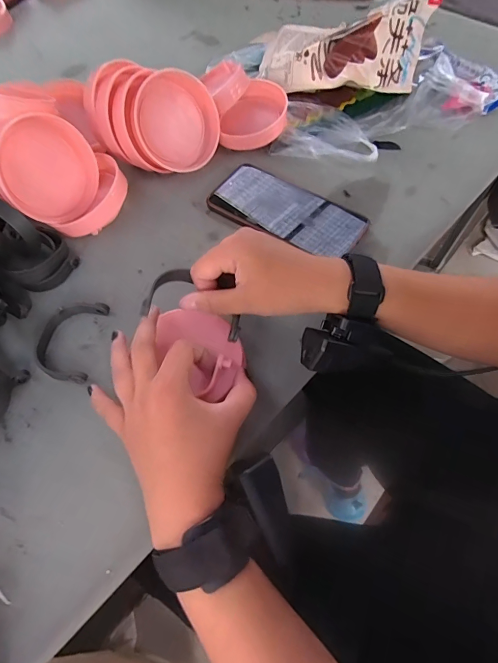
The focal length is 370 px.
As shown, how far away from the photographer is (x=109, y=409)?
0.289m

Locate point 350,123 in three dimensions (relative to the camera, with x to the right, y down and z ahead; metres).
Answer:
(0.123, -0.252, 0.450)

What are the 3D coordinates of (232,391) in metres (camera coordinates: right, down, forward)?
(-0.012, 0.045, 0.275)

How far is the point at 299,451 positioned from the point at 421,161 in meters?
0.693

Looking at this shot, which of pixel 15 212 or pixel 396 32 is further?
pixel 396 32

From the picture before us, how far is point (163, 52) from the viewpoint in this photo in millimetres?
615

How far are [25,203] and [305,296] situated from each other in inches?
11.43

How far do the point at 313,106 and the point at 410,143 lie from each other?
0.419 feet

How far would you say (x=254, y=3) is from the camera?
24.70 inches

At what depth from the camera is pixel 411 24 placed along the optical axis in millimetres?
428

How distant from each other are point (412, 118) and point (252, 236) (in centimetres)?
34.2

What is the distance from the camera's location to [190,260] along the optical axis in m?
0.381

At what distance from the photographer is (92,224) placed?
389 millimetres

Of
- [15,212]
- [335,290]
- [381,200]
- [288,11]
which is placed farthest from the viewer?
[288,11]

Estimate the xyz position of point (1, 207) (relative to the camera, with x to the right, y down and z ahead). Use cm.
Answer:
(-22.0, -11.0, 32.9)

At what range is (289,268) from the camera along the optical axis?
282 mm

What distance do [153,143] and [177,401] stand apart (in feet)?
1.019

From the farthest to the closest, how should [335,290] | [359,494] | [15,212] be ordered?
[359,494]
[15,212]
[335,290]

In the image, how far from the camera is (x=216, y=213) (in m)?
0.409

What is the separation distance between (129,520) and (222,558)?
0.355 feet

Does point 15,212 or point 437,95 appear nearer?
point 15,212

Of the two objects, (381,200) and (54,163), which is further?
(381,200)

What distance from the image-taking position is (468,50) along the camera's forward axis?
56.7cm
